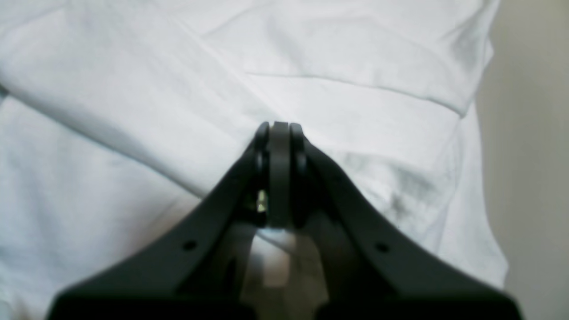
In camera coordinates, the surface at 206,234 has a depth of 6.1 cm.
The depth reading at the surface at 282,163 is 9.0 cm.
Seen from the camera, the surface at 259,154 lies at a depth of 9.4 cm.
